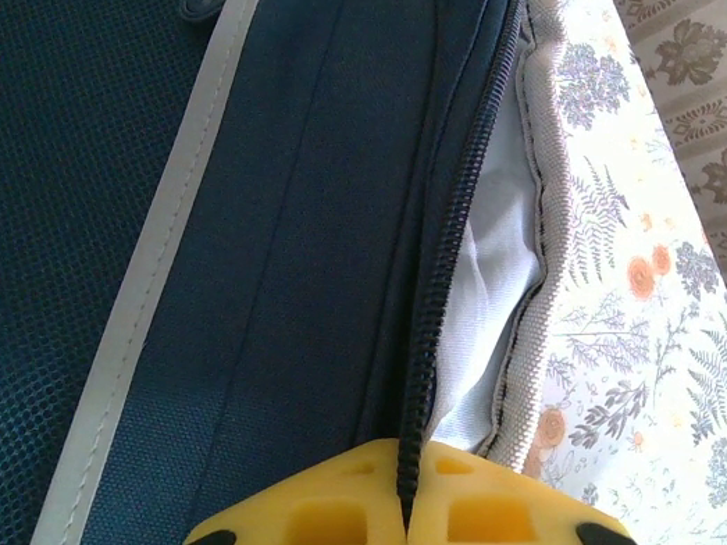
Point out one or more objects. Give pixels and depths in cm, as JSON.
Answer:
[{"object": "backpack", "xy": [295, 212], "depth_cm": 12.4}]

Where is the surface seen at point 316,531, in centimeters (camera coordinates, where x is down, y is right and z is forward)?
(3.5, -0.6, 7.3)

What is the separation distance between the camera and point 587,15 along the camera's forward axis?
0.491m

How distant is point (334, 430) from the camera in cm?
11.2

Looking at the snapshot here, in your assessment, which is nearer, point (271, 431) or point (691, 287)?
point (271, 431)

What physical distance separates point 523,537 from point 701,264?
1.833 feet

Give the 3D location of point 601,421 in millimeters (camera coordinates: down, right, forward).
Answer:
(117, 186, 412)

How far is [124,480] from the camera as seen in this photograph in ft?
0.344

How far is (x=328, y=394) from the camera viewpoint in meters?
0.114

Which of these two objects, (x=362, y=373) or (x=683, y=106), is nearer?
(x=362, y=373)

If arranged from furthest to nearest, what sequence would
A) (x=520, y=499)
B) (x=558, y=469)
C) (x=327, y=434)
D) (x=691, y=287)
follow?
(x=691, y=287), (x=558, y=469), (x=327, y=434), (x=520, y=499)

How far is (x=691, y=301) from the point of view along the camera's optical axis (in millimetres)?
502

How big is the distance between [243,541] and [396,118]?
0.093 metres

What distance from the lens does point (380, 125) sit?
12.5 centimetres

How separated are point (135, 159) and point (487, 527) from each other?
0.106 m

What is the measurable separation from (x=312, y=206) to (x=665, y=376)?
452 mm

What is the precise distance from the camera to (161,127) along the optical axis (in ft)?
0.422

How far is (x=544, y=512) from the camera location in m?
0.066
